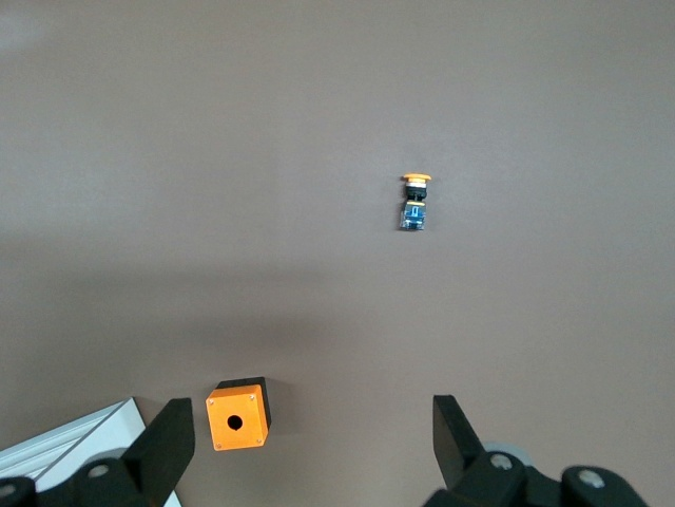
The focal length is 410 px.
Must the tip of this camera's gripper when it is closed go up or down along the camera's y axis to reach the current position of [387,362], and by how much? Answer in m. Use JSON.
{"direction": "down", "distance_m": 0.104}

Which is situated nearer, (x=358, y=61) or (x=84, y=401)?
(x=358, y=61)

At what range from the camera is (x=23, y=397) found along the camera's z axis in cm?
64.0

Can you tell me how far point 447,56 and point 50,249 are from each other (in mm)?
658

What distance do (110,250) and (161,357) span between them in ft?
0.594

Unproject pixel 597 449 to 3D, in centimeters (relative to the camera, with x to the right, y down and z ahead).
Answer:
(39.8, 30.0, 62.5)

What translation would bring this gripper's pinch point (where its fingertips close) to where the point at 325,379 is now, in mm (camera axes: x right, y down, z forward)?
(-12, 131, 462)

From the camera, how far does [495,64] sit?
1.889 feet

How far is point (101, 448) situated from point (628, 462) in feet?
2.511

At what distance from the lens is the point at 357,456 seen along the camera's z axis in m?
0.637

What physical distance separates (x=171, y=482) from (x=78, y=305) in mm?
609

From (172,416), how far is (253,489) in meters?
0.608

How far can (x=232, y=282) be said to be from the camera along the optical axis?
24.26 inches

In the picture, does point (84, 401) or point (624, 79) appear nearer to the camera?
point (624, 79)

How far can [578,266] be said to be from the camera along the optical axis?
0.599m

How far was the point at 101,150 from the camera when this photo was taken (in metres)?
0.603

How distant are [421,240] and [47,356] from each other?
0.606 m

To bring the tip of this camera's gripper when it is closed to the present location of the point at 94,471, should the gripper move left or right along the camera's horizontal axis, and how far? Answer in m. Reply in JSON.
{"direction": "left", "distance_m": 0.052}

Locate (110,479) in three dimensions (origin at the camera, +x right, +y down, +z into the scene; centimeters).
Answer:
(-5.7, 5.6, 10.1)

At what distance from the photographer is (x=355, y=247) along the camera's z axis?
0.606m

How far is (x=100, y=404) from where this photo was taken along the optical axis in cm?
63.8

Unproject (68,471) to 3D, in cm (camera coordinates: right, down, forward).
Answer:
(-31.2, 24.8, 46.4)

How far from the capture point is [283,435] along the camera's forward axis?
2.088ft

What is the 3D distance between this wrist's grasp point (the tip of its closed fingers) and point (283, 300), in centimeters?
45.9

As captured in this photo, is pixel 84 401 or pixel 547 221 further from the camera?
pixel 84 401
